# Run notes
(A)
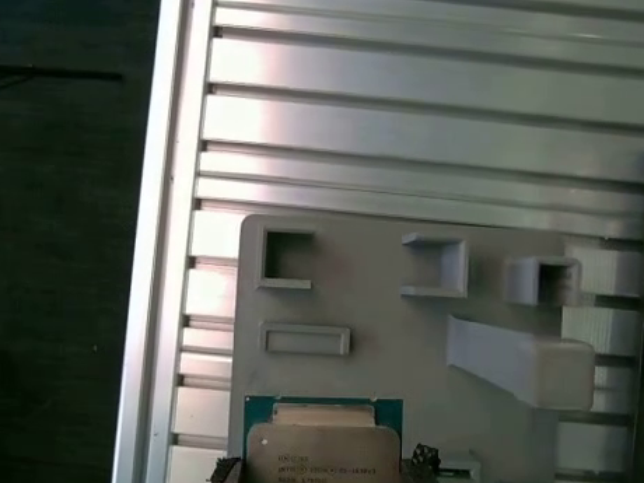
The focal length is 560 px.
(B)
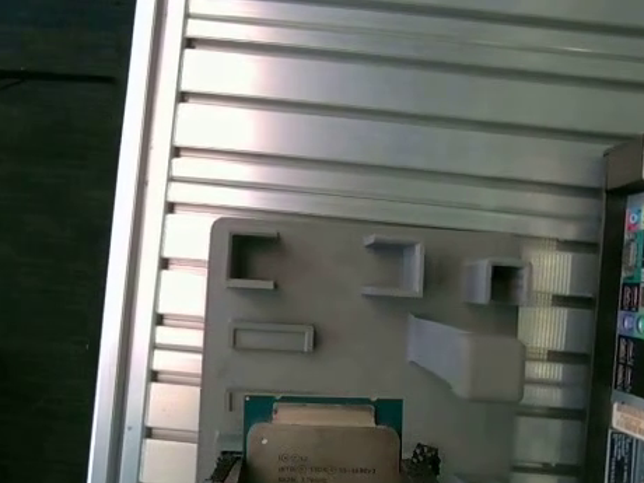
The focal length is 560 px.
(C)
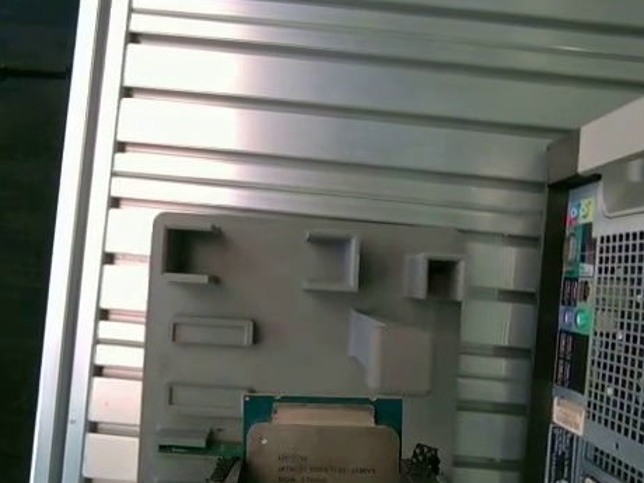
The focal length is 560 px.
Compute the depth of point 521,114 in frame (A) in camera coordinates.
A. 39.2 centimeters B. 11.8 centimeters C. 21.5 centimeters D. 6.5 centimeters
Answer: A
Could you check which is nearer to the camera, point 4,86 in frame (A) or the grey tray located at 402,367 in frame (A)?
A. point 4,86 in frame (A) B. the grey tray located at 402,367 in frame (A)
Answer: B
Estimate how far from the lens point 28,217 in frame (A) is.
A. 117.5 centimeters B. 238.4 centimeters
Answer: A
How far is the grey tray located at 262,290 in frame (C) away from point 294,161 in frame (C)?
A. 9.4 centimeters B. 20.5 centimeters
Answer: A
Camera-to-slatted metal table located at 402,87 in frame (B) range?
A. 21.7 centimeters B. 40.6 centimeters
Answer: B
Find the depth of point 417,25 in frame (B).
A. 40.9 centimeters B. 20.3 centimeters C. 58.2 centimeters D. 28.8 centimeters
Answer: A
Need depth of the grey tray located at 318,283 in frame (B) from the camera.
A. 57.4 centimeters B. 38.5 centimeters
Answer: B
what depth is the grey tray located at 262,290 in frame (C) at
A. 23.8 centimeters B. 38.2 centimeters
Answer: B
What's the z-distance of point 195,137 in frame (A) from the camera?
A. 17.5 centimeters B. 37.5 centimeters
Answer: B
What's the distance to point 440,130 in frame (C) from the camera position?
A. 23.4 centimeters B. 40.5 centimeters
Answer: B
